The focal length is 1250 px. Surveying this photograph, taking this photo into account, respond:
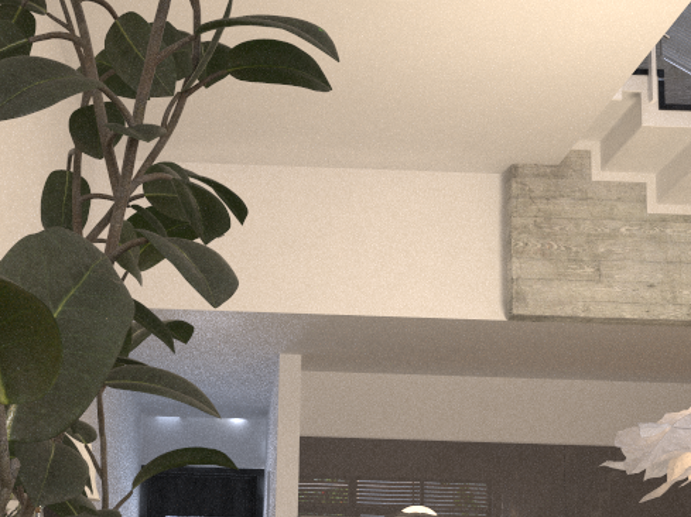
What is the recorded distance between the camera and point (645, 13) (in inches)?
200

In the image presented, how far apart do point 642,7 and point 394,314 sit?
2.30m

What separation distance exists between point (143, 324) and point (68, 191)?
0.26 metres

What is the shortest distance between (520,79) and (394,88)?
22.2 inches

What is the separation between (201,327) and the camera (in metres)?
7.09

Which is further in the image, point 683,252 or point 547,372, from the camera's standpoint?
point 547,372

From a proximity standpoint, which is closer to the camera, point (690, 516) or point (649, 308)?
point (649, 308)

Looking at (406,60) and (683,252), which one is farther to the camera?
(683,252)

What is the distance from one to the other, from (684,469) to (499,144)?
272 cm

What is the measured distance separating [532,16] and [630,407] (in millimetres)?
4260

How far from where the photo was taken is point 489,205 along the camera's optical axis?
694 centimetres

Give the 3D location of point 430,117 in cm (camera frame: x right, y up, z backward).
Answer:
(41, 68, -618)

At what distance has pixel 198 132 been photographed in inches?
251

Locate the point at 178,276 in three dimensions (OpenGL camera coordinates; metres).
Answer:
(-0.89, -0.09, -6.68)

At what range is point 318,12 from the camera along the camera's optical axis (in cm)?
506

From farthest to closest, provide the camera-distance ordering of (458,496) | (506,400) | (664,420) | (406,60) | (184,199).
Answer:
(506,400) > (458,496) > (406,60) > (664,420) > (184,199)

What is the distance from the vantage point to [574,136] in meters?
6.41

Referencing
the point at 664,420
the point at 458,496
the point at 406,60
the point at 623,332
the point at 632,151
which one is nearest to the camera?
the point at 664,420

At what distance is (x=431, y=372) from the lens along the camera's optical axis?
8468 millimetres

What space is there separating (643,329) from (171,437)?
17.4 ft

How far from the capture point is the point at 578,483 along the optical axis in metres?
8.15

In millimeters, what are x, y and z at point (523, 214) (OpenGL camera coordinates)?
(940, 231, -6755)

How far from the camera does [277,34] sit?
526 cm
